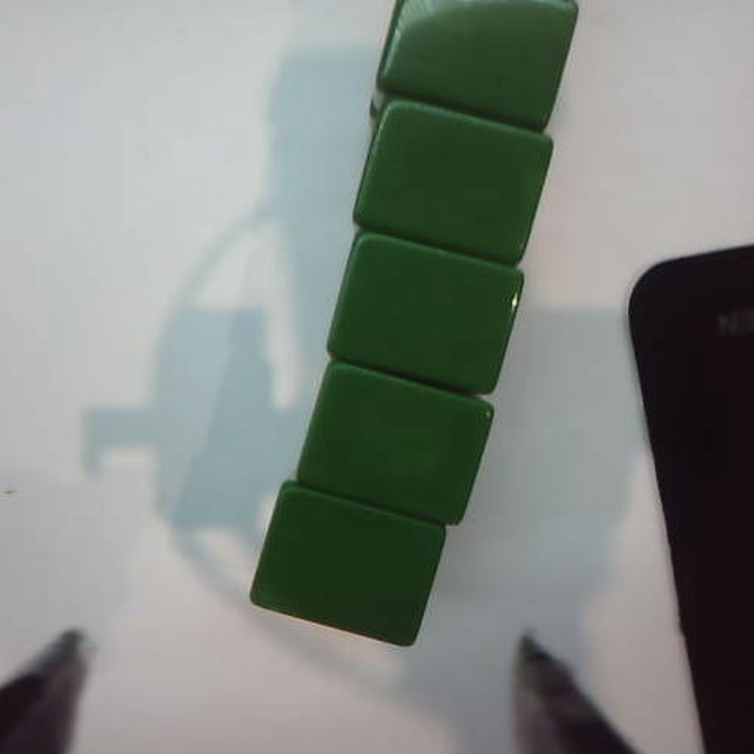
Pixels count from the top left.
depth to the phone near (743,330)	216 mm
the phone near (743,330) horizontal side vs hand	right
